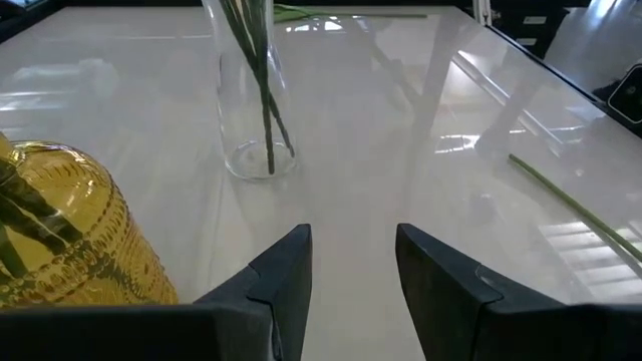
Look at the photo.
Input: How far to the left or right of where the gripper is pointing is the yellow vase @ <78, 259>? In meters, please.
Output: 0.090 meters to the left
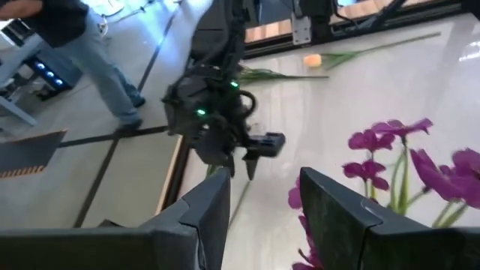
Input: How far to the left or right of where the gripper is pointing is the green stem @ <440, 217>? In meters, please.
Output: 0.299 meters to the right
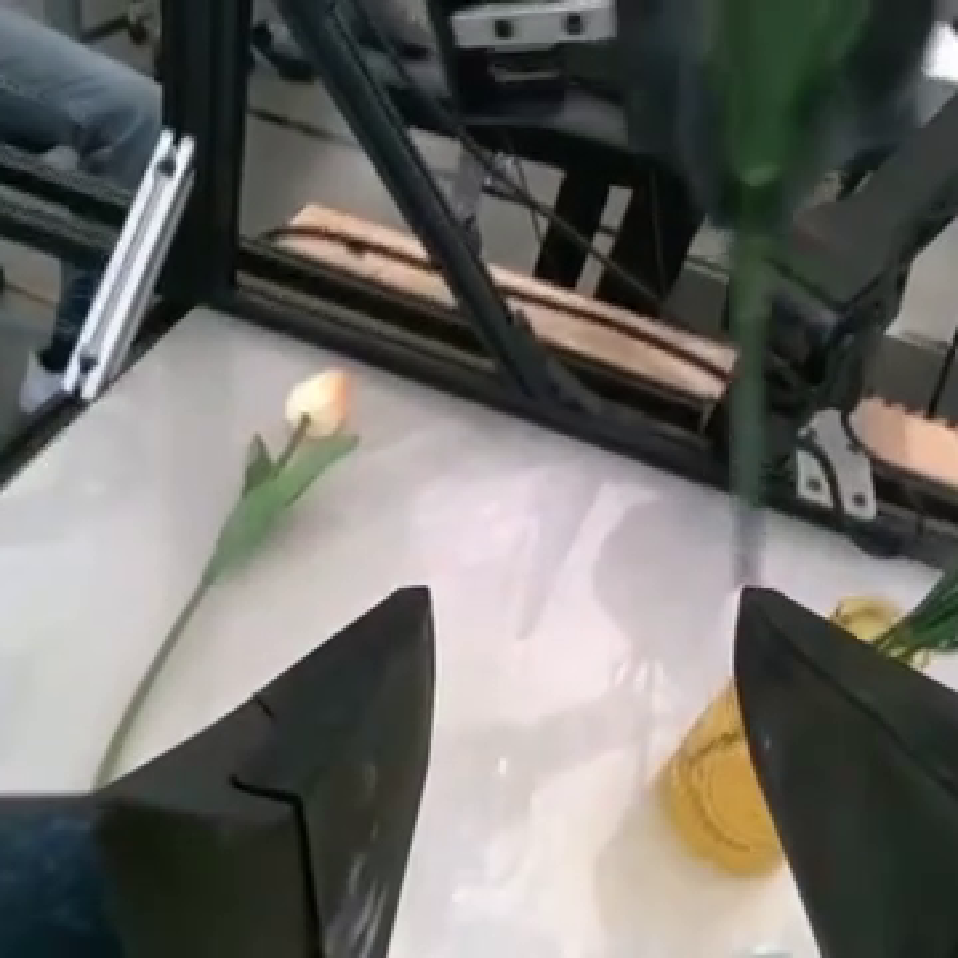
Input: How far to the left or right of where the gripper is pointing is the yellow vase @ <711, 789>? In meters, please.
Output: 0.074 meters to the right
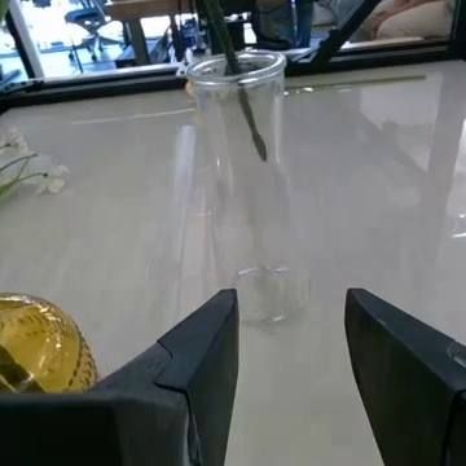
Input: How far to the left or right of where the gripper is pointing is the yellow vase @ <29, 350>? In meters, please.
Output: 0.077 meters to the left
